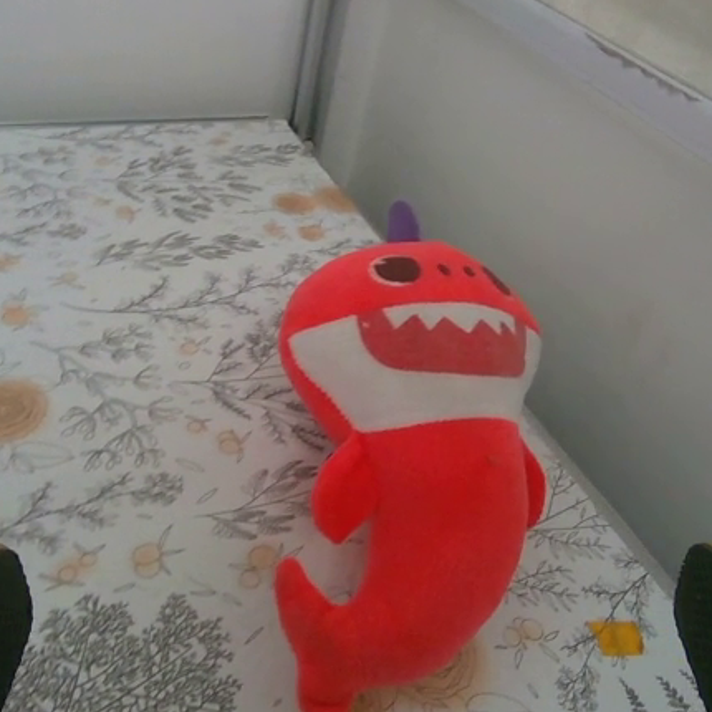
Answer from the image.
Along the camera's viewing axis, the thin pale sheet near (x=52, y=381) is 32.5 centimetres out.
In the photo, the thin pale sheet is found to the left of the gripper.
